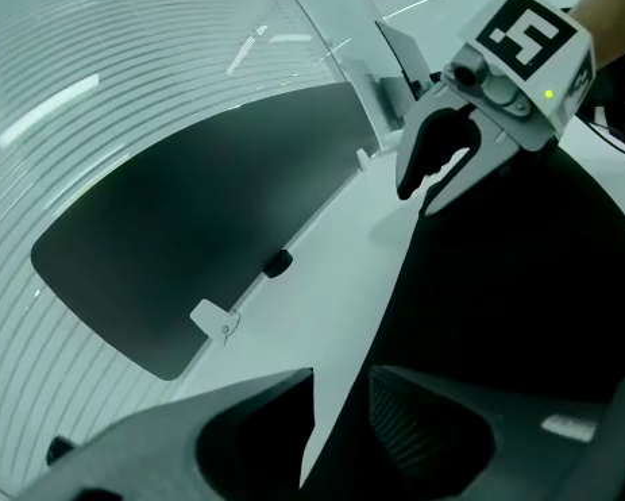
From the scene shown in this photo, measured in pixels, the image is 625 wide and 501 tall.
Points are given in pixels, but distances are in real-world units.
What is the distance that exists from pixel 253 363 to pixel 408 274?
18.4 cm

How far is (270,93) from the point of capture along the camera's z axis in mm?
381

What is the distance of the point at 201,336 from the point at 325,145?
43.9cm

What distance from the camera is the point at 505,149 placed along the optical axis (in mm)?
105

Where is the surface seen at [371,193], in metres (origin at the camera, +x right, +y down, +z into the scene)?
(0.113, -0.112, 0.381)

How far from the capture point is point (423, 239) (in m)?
0.20

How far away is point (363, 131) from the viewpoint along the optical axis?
22.12 inches

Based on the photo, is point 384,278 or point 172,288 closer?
point 384,278

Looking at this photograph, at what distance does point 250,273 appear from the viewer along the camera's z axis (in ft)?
1.00

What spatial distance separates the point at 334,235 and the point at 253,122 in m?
0.23

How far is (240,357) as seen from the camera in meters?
0.21

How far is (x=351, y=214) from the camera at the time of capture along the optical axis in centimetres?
35.7

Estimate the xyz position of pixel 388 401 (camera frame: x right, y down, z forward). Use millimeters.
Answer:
(32, 66, 72)

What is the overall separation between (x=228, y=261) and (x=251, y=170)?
14.5 cm

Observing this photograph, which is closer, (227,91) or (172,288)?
(172,288)

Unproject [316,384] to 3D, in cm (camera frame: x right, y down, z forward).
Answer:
(0.1, 10.8, 14.6)

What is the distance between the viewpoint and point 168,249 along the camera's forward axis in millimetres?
229

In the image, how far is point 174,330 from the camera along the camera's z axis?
8.81 inches

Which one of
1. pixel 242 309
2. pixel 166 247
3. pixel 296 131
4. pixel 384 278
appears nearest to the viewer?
pixel 384 278

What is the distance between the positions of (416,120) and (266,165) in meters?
0.24

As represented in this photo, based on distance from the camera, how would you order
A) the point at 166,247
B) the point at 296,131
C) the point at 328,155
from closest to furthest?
1. the point at 166,247
2. the point at 296,131
3. the point at 328,155

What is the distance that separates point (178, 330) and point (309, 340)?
173 mm

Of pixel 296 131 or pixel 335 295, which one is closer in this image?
pixel 335 295
